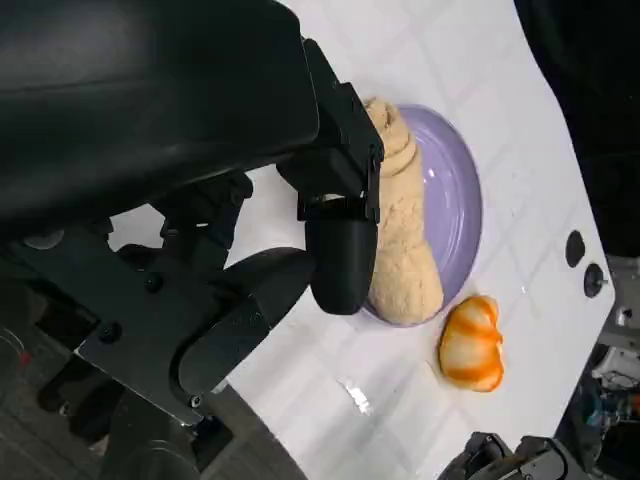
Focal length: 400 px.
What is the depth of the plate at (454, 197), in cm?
39.3
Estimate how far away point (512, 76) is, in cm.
46.0
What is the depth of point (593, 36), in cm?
66.4
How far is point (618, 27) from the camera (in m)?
0.64
